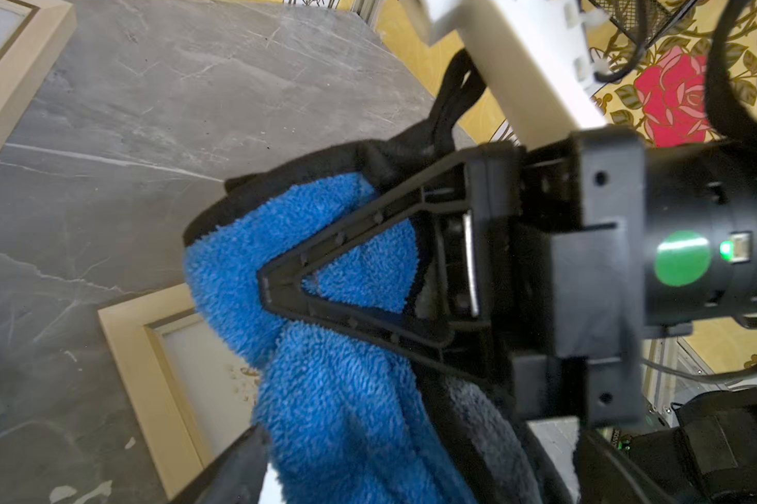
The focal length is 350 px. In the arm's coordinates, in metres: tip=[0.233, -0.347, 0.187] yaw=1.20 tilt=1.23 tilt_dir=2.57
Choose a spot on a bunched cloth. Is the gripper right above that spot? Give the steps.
Bunched cloth: at (346, 407)
Spot straight below the gripper: (402, 453)
Gap right in the image ≈ -0.017 m
Gap up in the image ≈ 0.011 m
Image right, in the arm's axes = (cos(yaw), sin(yaw)) = (cos(1.20), sin(1.20)) = (0.362, 0.932)
Image up, in the arm's axes = (-sin(yaw), cos(yaw)) = (-0.932, 0.362)
Move = gap right · image right + gap up · image up = -0.017 · (0.362, 0.932) + 0.011 · (-0.932, 0.362) = (-0.016, -0.012) m
Target = tip + move = (0.233, -0.347) + (-0.016, -0.012) = (0.217, -0.359) m
Distance to move = √((-0.016)² + (-0.012)²) = 0.02000 m
Lined up (within 0.02 m)? 0.02000 ≥ 0.02, so no
